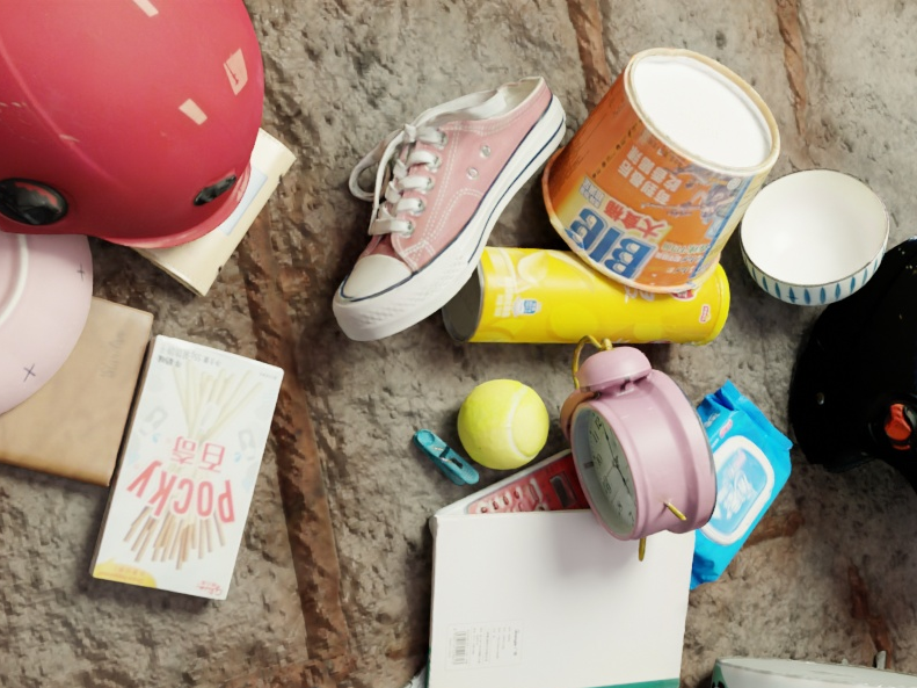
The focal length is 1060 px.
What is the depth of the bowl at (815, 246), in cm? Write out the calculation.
Edge pixels: (739, 237), (889, 237)
Physical size parallel to the image plane ≈ 12.5 cm
Size in the image = 889 − 739 = 150 px
Distance from the camera = focal length × physical size / size in the image = 1060 × 12.5 / 150 = 88.3 cm
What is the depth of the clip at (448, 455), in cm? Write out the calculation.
Edge pixels: (414, 433), (474, 484)
Physical size parallel to the image plane ≈ 5.7 cm
Size in the image = √((474 − 414)² + (484 − 433)²) = 79 px
Distance from the camera = focal length × physical size / size in the image = 1060 × 5.7 / 79 = 76.5 cm
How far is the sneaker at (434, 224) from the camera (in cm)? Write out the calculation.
Edge pixels: (532, 76), (354, 341)
Physical size parallel to the image plane ≈ 21.4 cm
Size in the image = √((532 − 354)² + (341 − 76)²) = 319 px
Distance from the camera = focal length × physical size / size in the image = 1060 × 21.4 / 319 = 71.1 cm
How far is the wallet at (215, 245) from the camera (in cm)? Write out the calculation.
Edge pixels: (271, 134), (168, 275)
Physical size parallel to the image plane ≈ 11.2 cm
Size in the image = √((271 − 168)² + (275 − 134)²) = 175 px
Distance from the camera = focal length × physical size / size in the image = 1060 × 11.2 / 175 = 67.8 cm
